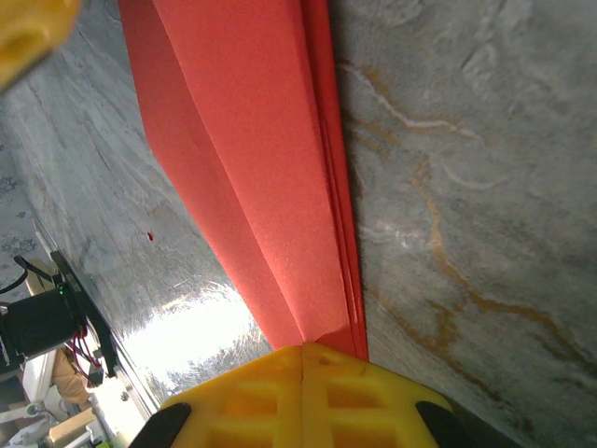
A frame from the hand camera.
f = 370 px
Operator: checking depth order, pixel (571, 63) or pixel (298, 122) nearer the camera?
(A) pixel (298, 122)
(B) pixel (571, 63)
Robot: B
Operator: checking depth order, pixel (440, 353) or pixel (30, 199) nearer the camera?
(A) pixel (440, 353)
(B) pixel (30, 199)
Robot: A
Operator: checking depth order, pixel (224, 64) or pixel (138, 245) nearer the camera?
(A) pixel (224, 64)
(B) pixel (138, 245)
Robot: A
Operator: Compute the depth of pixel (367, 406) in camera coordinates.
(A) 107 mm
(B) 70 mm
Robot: B
